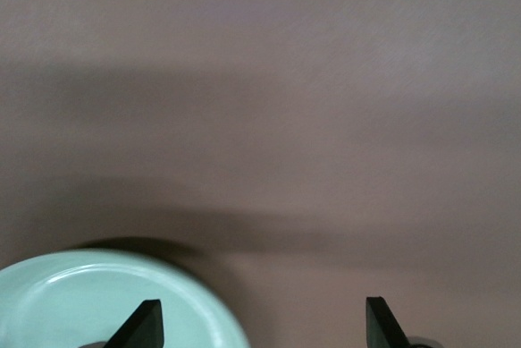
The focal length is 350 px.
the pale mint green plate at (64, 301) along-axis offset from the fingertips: 0.067 metres
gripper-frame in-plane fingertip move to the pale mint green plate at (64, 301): 0.140 metres to the left and 0.032 metres down
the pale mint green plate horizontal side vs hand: Left
